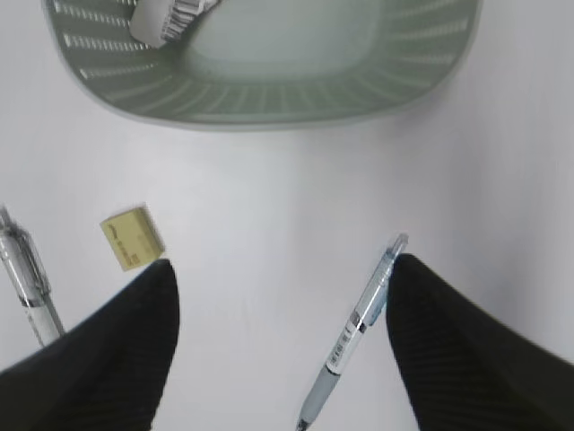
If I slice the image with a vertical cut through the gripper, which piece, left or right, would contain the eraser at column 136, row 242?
left
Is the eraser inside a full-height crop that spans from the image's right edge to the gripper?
no
